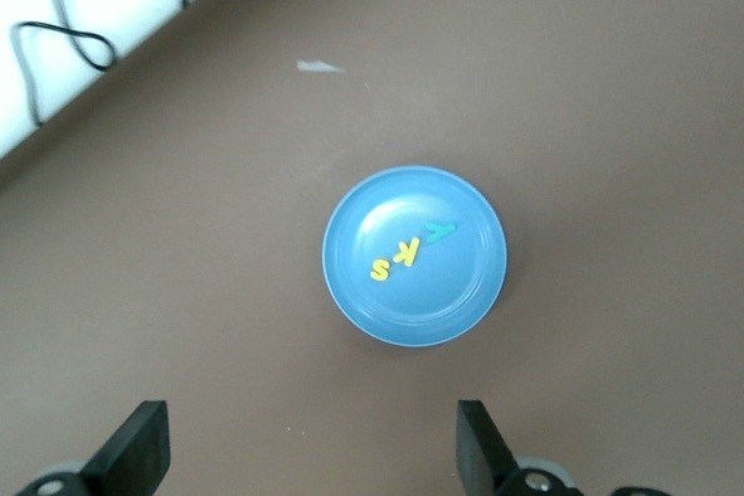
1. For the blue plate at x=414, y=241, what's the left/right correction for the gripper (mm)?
86 right
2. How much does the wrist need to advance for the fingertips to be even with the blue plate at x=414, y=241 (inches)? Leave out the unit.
14.9
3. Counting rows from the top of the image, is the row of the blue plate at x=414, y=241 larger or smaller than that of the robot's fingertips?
smaller
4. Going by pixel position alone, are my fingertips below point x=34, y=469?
no
